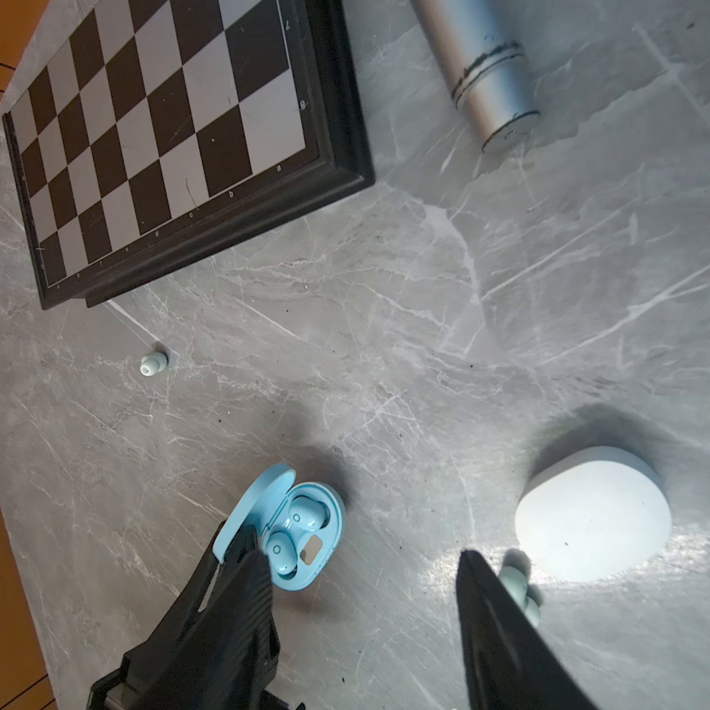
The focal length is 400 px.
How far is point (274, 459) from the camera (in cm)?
27.8
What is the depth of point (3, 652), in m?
0.573
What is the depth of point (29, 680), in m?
0.585
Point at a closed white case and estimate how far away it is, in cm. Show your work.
Pixel: (593, 516)
Edges: (519, 546), (660, 486)
Apparent size = √((660 - 519)² + (546 - 486)²) = 153 px
True size ≈ 6.0 cm
Depth = focal length × true size / apparent size = 400 × 6.0 / 153 = 15.7 cm
